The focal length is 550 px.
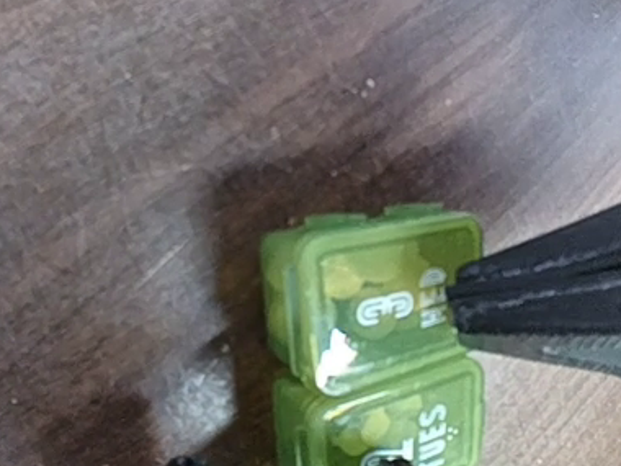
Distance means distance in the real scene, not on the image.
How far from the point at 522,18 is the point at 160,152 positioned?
0.351 ft

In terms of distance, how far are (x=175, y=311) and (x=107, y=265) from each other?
0.016 metres

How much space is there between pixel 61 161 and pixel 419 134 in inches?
3.10

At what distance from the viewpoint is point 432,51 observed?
0.126 meters

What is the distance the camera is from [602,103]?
6.27 inches

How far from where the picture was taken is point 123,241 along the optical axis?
3.81 inches

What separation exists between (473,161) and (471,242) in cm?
3.9

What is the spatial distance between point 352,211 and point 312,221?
0.83 inches

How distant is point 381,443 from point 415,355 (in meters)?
0.018

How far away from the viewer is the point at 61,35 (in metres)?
0.088

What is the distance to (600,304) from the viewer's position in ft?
0.238

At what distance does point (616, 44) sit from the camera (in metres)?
0.163

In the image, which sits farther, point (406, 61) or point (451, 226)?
point (406, 61)

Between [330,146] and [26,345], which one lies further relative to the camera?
[330,146]

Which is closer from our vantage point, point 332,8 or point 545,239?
point 545,239

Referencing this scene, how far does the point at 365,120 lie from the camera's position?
0.388 feet

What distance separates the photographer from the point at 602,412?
17.4 centimetres

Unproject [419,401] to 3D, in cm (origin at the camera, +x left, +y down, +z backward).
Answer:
(-2.0, 3.2, -9.9)

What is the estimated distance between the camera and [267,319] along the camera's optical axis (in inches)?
4.22

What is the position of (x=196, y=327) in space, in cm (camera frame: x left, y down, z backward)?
(2.2, 1.9, -10.5)

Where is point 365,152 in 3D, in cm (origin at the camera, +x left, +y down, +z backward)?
(-1.2, -1.7, -11.9)
